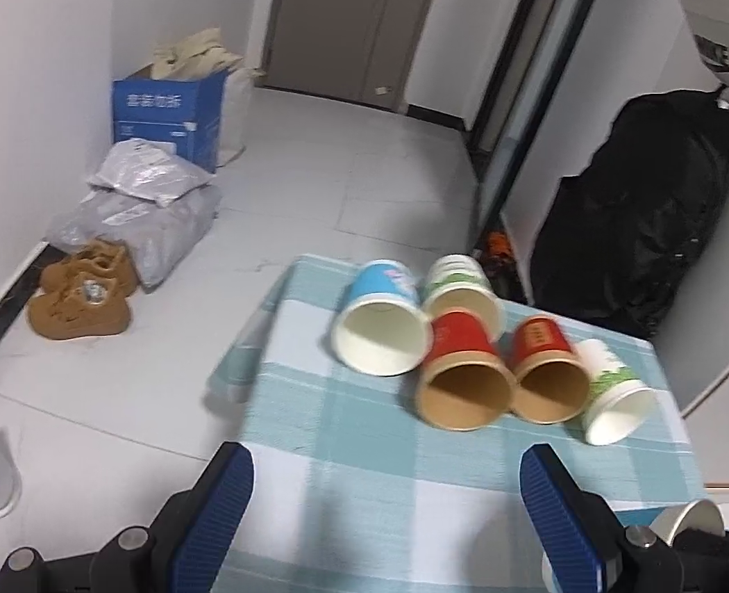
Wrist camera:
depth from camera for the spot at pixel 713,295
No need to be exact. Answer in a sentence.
The distance between the lens and the spot at pixel 713,295 is 457 millimetres.

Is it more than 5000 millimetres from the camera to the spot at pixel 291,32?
no

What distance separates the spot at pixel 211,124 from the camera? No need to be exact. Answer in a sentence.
The camera depth at the spot at pixel 211,124 is 1146 millimetres.

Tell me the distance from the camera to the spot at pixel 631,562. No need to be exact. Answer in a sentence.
The camera is separated from the spot at pixel 631,562 by 57 millimetres.

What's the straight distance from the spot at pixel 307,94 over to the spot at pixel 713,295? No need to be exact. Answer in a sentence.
In the real scene, the spot at pixel 307,94 and the spot at pixel 713,295 are separated by 2279 millimetres, point to point.

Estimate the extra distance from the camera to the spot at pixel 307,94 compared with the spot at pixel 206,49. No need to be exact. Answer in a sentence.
The distance from the camera to the spot at pixel 307,94 minus the distance to the spot at pixel 206,49 comes out to 1136 millimetres.

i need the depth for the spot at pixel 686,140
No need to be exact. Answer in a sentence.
The camera depth at the spot at pixel 686,140 is 413 millimetres.

